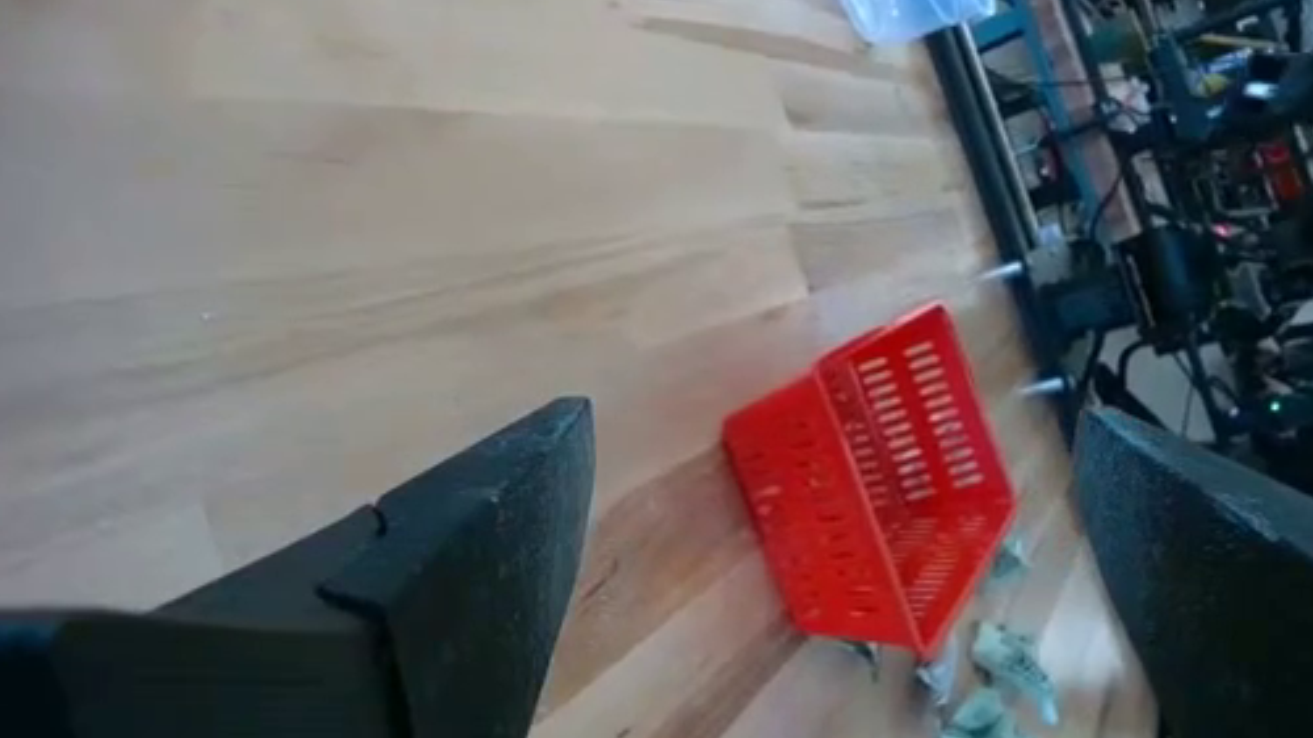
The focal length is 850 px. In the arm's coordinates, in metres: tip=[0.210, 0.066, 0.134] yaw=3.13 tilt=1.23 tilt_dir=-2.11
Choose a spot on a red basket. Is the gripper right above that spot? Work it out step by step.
Red basket: at (836, 479)
Where the gripper would land: (245, 617)
Gap right in the image ~ 0.161 m
Gap up in the image ~ 0.075 m
Image right, in the arm's axes = (cos(yaw), sin(yaw)) = (cos(3.13), sin(3.13)) = (-1.000, 0.012)
Image up, in the arm's axes = (-sin(yaw), cos(yaw)) = (-0.012, -1.000)
Move = gap right * image right + gap up * image up = 0.161 * (-1.000, 0.012) + 0.075 * (-0.012, -1.000) = (-0.162, -0.073) m
Goal = tip + move = (0.210, 0.066) + (-0.162, -0.073) = (0.048, -0.007) m
Distance to move = sqrt((-0.162)**2 + (-0.073)**2) = 0.178 m
Lined up (within 0.02 m)? 0.178 >= 0.02, so no
